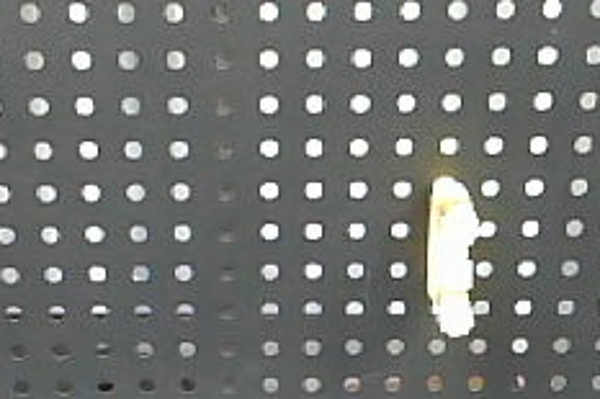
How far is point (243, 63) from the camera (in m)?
0.430
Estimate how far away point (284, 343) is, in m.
0.479
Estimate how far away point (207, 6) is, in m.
0.421
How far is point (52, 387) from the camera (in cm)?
48.3
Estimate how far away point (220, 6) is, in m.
0.421
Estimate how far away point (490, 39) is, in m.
0.427
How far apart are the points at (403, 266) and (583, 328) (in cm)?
7.3
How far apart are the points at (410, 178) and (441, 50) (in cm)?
4.6
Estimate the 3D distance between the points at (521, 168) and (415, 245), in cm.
4.6
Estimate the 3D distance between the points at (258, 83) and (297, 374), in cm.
11.3
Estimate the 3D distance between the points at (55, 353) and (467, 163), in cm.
16.7
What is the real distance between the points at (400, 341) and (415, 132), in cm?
8.1
